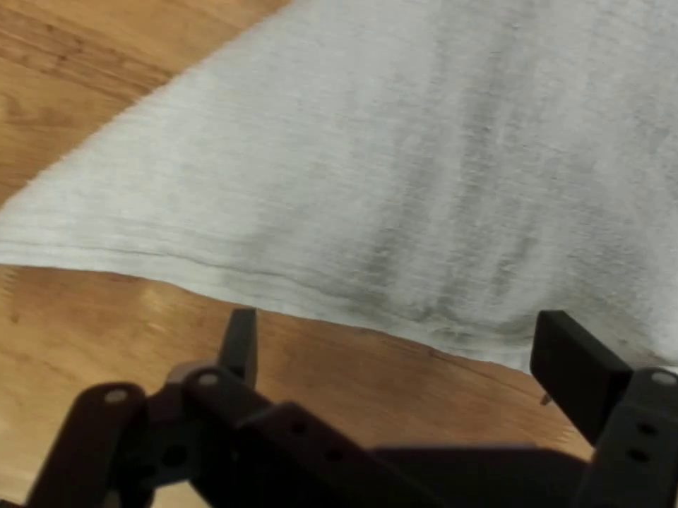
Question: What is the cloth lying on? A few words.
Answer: a wooden surface

Question: I want to know how far the point at (x=294, y=288) is from the camera. (in inches) Use a full sentence.
Answer: Judging by eye, the point at (x=294, y=288) is 9 inches from the camera.

Question: From where this photo was taken, how far away is the point at (x=665, y=293), in inches? Use a full sentence.
Answer: The depth of the point at (x=665, y=293) is 9 inches.

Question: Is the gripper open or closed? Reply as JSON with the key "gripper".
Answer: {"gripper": "open"}

Question: what depth is the towel at (x=340, y=176) at
(in inches) Use a full sentence.
Answer: The depth at the towel at (x=340, y=176) is 9 inches.

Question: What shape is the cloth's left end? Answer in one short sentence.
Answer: It tapers to a pointed corner.

